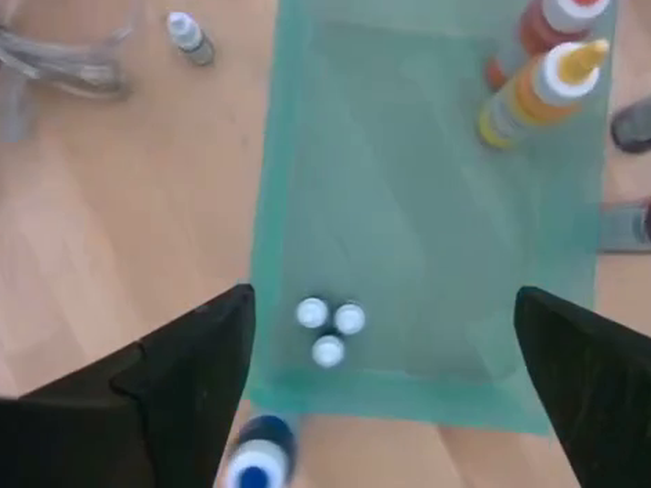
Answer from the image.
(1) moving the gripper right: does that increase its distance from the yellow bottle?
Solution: no
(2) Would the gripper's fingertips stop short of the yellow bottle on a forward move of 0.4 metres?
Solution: no
